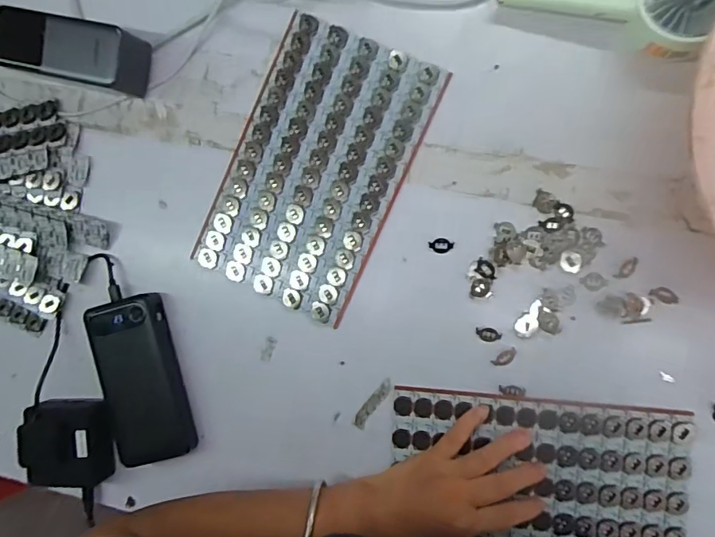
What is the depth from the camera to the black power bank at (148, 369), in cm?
47.6
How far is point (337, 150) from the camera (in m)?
0.463
